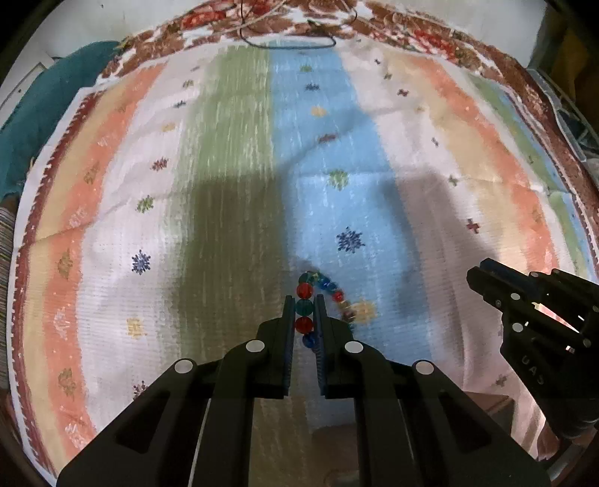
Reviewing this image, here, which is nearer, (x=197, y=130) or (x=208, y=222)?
(x=208, y=222)

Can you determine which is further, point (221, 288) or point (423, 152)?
point (423, 152)

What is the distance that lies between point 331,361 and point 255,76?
36.4cm

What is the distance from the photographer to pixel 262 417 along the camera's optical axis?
0.427 feet

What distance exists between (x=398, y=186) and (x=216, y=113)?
0.227 metres

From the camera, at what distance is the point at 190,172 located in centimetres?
20.3

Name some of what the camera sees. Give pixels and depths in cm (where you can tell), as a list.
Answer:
- pale wall [55, 30]
- striped woven cloth [231, 157]: 21.1 cm

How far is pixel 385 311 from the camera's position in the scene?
0.547 feet

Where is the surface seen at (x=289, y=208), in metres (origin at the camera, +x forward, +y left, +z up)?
(0.193, 0.012, 0.033)

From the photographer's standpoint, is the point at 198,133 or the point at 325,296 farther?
the point at 198,133

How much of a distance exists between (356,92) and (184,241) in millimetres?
288

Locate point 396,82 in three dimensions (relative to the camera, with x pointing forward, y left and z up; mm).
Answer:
(284, -153, 270)

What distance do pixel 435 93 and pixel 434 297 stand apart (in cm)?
36.5

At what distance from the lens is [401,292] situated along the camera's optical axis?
0.565ft

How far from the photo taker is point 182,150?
21.3cm

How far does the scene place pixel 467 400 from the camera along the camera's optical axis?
42 mm

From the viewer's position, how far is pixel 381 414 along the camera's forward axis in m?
0.044

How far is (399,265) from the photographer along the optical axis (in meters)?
0.179
